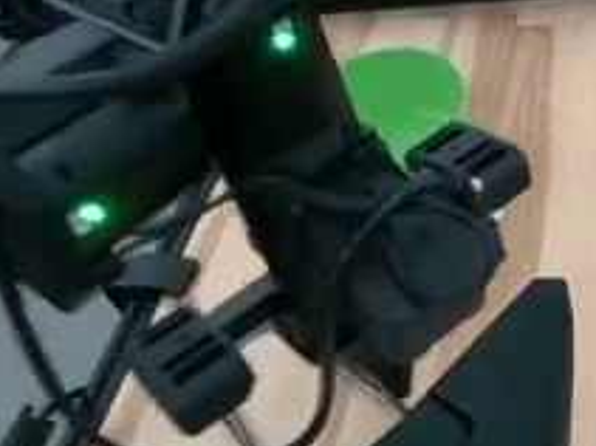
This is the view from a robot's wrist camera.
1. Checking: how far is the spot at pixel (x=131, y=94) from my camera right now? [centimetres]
29.0 centimetres
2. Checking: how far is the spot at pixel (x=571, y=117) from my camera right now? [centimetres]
56.1 centimetres
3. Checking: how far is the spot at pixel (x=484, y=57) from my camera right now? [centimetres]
63.1 centimetres
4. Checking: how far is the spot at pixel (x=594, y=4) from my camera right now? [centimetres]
62.3 centimetres
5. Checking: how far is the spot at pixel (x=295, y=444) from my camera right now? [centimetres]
47.2 centimetres
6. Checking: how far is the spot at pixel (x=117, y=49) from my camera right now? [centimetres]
29.4 centimetres
